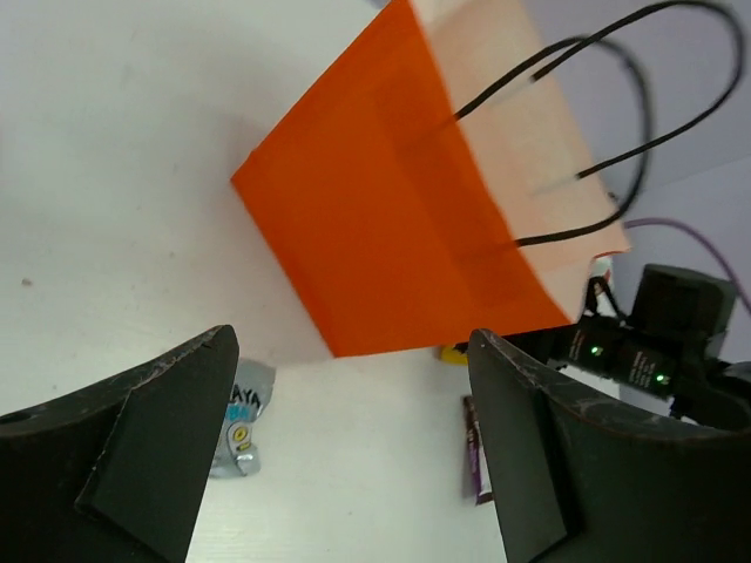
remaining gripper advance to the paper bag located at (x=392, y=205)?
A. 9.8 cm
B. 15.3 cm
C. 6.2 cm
B.
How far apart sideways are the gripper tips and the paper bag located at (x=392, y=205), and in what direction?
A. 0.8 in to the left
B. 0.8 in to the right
B.
